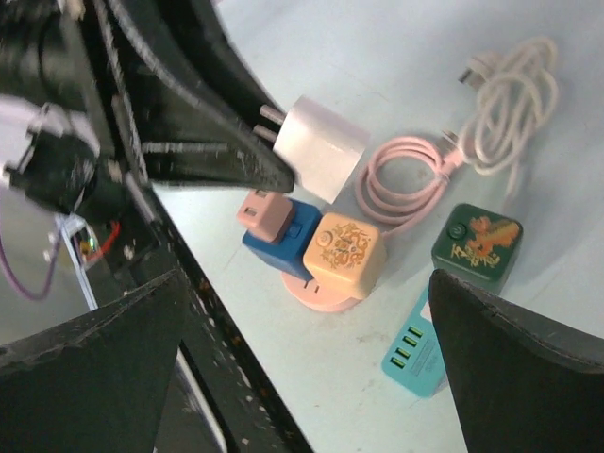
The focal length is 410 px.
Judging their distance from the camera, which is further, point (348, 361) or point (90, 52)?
point (348, 361)

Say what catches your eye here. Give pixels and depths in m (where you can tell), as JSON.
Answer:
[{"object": "orange cube", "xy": [343, 255], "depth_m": 0.348}, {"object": "blue adapter", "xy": [282, 236], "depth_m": 0.369}, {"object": "white cable", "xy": [509, 94]}, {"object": "coiled pink cable", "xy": [405, 175]}]

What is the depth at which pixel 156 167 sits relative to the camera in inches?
8.83

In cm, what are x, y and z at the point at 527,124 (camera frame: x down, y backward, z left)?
(-10.6, -41.3, -23.2)

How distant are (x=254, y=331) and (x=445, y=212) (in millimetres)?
241

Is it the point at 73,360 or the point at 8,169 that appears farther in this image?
the point at 8,169

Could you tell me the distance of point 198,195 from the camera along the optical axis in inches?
21.27

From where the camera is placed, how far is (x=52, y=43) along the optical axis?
7.95 inches

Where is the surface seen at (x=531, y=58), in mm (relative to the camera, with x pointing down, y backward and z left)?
(-178, -424, -244)

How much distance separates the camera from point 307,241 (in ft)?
1.210

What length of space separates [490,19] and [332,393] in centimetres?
48.6

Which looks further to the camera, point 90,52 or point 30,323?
point 30,323

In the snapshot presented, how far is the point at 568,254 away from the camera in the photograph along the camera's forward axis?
37.3cm

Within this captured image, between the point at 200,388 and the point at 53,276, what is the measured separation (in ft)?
0.935

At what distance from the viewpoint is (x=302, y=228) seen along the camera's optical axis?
0.369 m

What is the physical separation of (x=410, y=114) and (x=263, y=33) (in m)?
0.288

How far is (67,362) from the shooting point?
0.253 ft

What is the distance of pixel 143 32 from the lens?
0.592 feet
